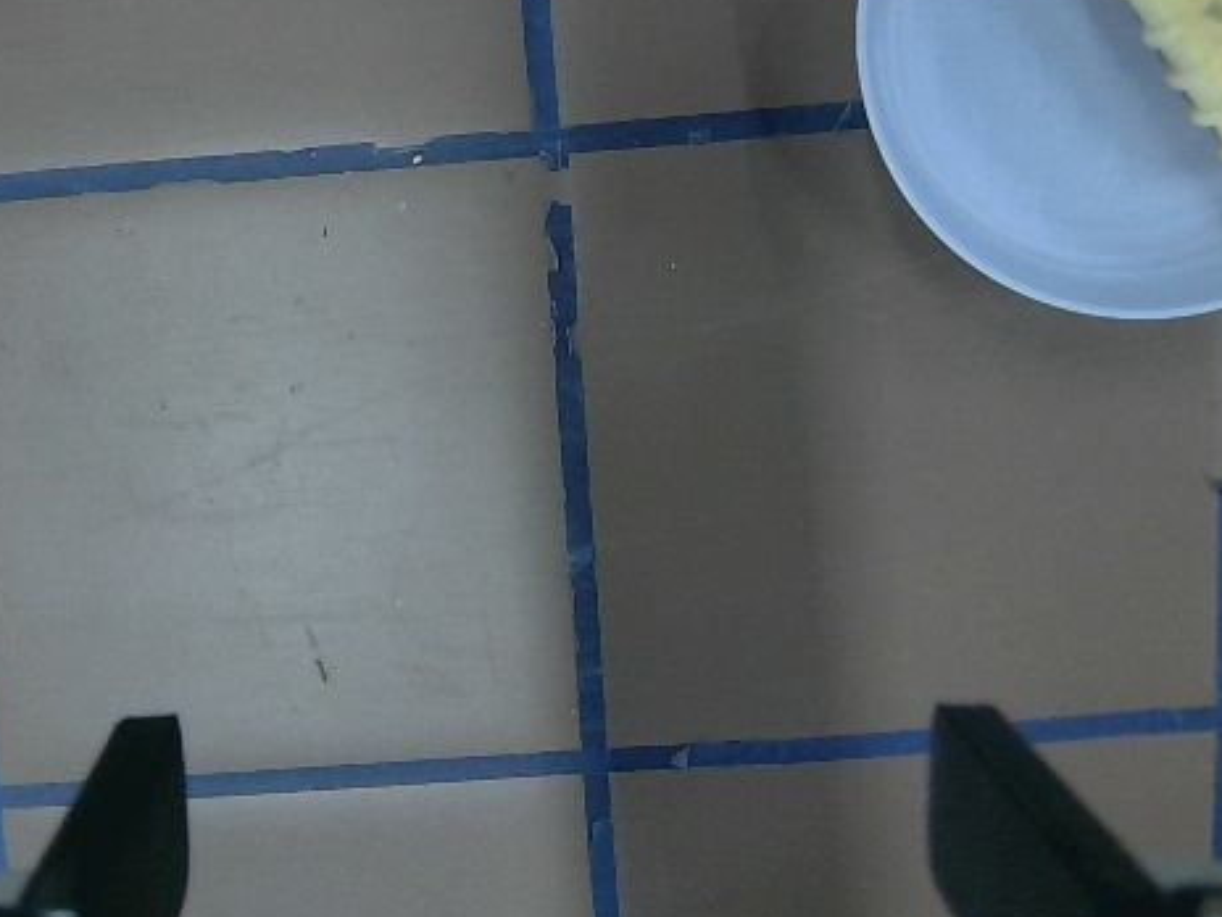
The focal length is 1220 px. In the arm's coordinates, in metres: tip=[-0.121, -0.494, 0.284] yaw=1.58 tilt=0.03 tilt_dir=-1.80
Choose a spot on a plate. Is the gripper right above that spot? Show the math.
Plate: pixel (1033, 133)
Spot straight below the gripper: (512, 373)
Gap right in the picture: about 0.184 m
Gap up in the picture: about 0.083 m
Picture right, in the arm's axes = (cos(yaw), sin(yaw)) = (cos(1.58), sin(1.58)) = (-0.009, 1.000)
Picture up, in the arm's axes = (-sin(yaw), cos(yaw)) = (-1.000, -0.009)
Move = gap right * picture right + gap up * picture up = 0.184 * (-0.009, 1.000) + 0.083 * (-1.000, -0.009) = (-0.085, 0.183) m
New position = tip + move = (-0.121, -0.494) + (-0.085, 0.183) = (-0.206, -0.311) m
Distance to move = sqrt((-0.085)^2 + 0.183^2) = 0.202 m
Lined up (within 0.02 m)? 0.202 >= 0.02, so no
